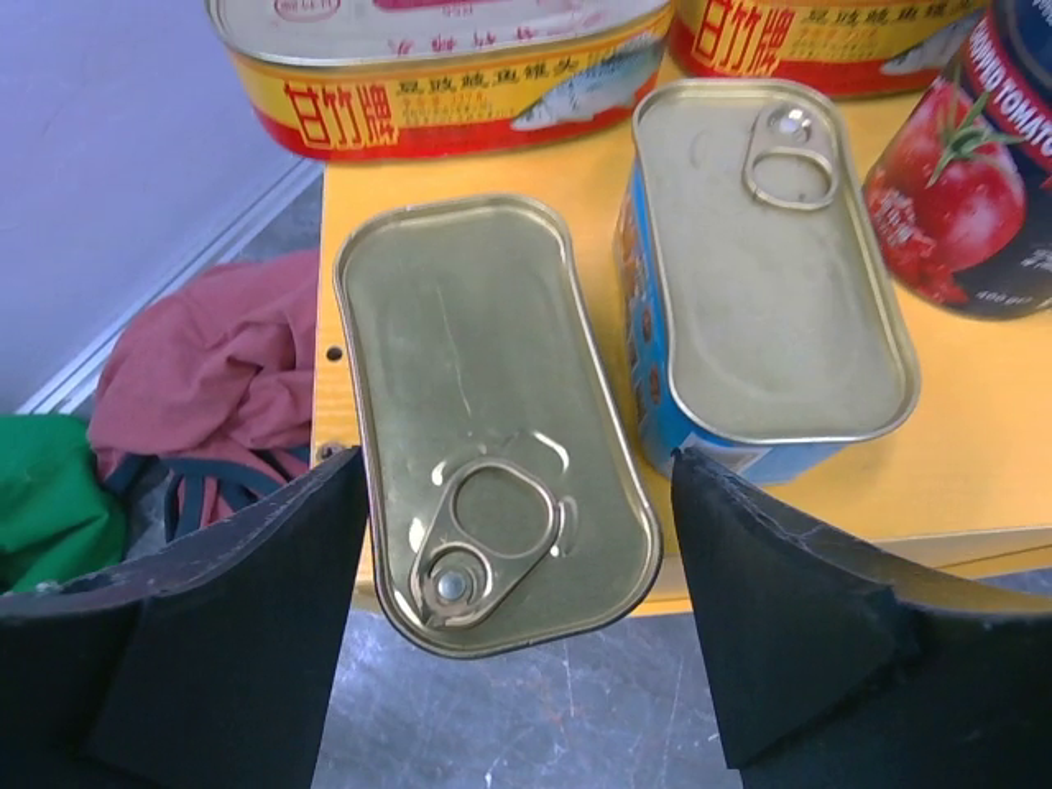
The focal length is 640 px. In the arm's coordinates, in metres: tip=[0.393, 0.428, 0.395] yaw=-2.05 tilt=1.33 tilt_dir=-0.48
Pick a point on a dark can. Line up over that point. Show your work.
Dark can: at (959, 189)
Going straight down, the gripper lands at: (518, 468)
Error right in the image ≈ 0.118 m
Error up in the image ≈ 0.074 m
Image right, in the arm's axes = (cos(yaw), sin(yaw)) = (cos(-2.05), sin(-2.05)) = (-0.461, -0.887)
Image up, in the arm's axes = (-sin(yaw), cos(yaw)) = (0.887, -0.461)
Move = error right × image right + error up × image up = 0.118 × (-0.461, -0.887) + 0.074 × (0.887, -0.461) = (0.011, -0.139) m
Goal = tip + move = (0.393, 0.428) + (0.011, -0.139) = (0.404, 0.289) m
Length of the move = √(0.011² + (-0.139)²) = 0.139 m
Already lined up (within 0.02 m)? 0.139 ≥ 0.02, so no
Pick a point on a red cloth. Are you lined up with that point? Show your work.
Red cloth: at (206, 378)
Going straight down, the gripper lands at: (518, 468)
Error right in the image ≈ -0.228 m
Error up in the image ≈ 0.167 m
Image right, in the arm's axes = (cos(yaw), sin(yaw)) = (cos(-2.05), sin(-2.05)) = (-0.461, -0.887)
Image up, in the arm's axes = (-sin(yaw), cos(yaw)) = (0.887, -0.461)
Move = error right × image right + error up × image up = -0.228 × (-0.461, -0.887) + 0.167 × (0.887, -0.461) = (0.253, 0.125) m
Goal = tip + move = (0.393, 0.428) + (0.253, 0.125) = (0.646, 0.553) m
Length of the move = √(0.253² + 0.125²) = 0.282 m
Lined up (within 0.02 m)? 0.282 ≥ 0.02, so no
